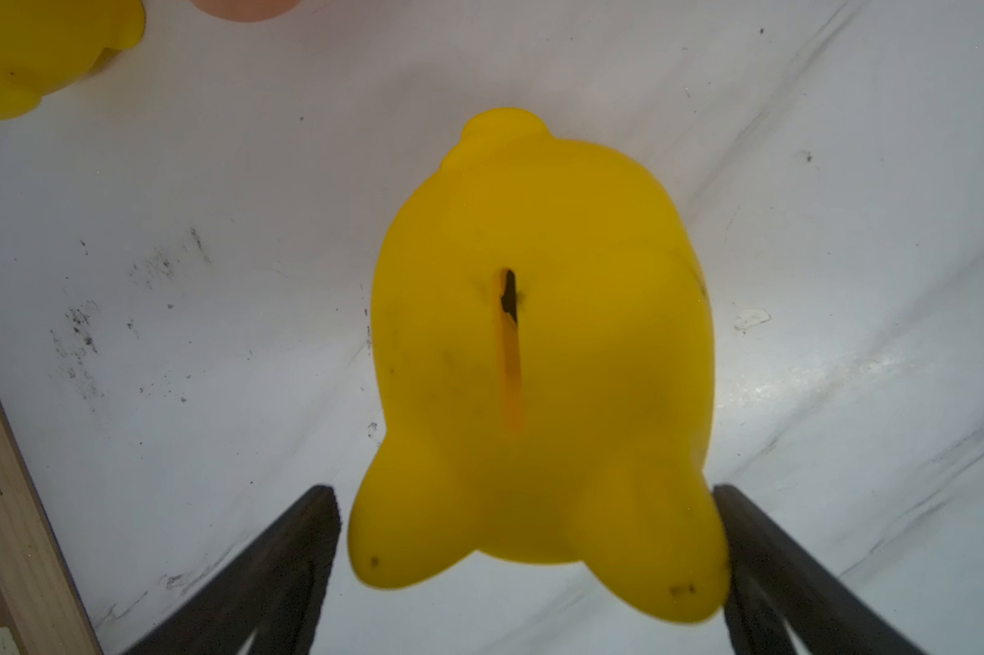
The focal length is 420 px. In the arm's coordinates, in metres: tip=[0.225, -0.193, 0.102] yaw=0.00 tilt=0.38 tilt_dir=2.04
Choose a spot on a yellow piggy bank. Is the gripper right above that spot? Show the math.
Yellow piggy bank: at (30, 2)
Where the gripper would land: (524, 510)
Offset right in the image ≈ -0.193 m
Offset up in the image ≈ 0.138 m
Image right, in the arm's axes = (cos(yaw), sin(yaw)) = (cos(0.00), sin(0.00)) = (1.000, 0.000)
Image up, in the arm's axes = (-sin(yaw), cos(yaw)) = (0.000, 1.000)
Move = offset right * image right + offset up * image up = -0.193 * (1.000, 0.000) + 0.138 * (0.000, 1.000) = (-0.193, 0.138) m
New position = tip + move = (0.225, -0.193) + (-0.193, 0.138) = (0.032, -0.055) m
Distance to move = sqrt((-0.193)^2 + 0.138^2) = 0.237 m
Lined up (within 0.02 m)? 0.237 >= 0.02, so no
